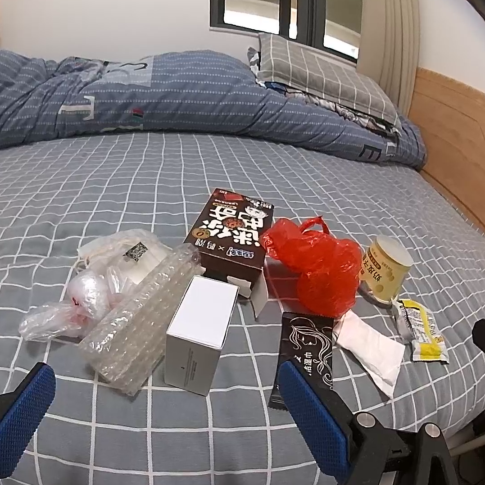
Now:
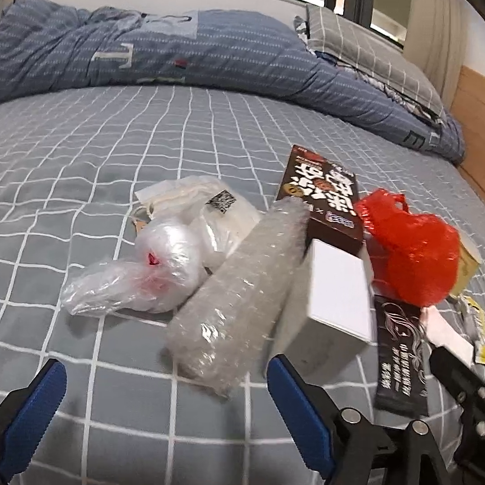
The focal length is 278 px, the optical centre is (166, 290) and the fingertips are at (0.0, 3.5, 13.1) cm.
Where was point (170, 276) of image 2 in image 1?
[86, 312]
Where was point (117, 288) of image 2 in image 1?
[54, 322]
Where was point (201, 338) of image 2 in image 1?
[94, 350]
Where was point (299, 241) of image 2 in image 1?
[188, 278]
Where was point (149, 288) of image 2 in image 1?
[76, 321]
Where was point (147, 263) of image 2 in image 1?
[73, 304]
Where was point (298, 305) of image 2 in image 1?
[168, 327]
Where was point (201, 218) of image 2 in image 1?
[109, 269]
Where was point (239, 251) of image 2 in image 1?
[133, 291]
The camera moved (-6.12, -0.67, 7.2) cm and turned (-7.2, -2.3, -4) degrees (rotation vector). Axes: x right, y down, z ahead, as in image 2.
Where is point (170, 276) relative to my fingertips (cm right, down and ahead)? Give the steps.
Match in image 1: (86, 312)
Lens distortion: small
Corrected for the turn = (86, 312) rotated by (7.2, 2.3, 4) degrees = (98, 272)
Disparity in x = 98 − 170 = -72 px
Pixels from centre = 98 − 166 = -68 px
Depth = (focal length × move right − pixels from centre × move ahead) ÷ disparity = (278 × (-6.12) − (-68) × 7.2) ÷ (-72) = (-1701.36 − (-489.6)) ÷ (-72) = -1211.76 ÷ (-72) = 16.8 cm
Right of the camera = (x − centre x) × depth ÷ focal length = (170 − 166) × 16.8 ÷ 278 = 0.2 cm
Down from the camera = (y − centre y) × depth ÷ focal length = (276 − 290) × 16.8 ÷ 278 = -0.8 cm
Offset = (right, down, depth) − fingertips = (0.2, -0.8, 16.8) − (0.0, 3.5, 13.1) = (0.2, -4.3, 3.7) cm
Between the fingers? no
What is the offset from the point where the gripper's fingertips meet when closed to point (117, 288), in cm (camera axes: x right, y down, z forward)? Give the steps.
Match in image 1: (54, 322)
Lens distortion: too large to triangulate
Depth by eye ≈ 16.7 cm
Right of the camera = (x − centre x) × depth ÷ focal length = (117 − 166) × 16.7 ÷ 278 = -2.9 cm
Down from the camera = (y − centre y) × depth ÷ focal length = (288 − 290) × 16.7 ÷ 278 = -0.1 cm
Offset = (right, down, depth) − fingertips = (-2.9, -0.1, 16.7) − (0.0, 3.5, 13.1) = (-2.9, -3.6, 3.6) cm
Between the fingers? no
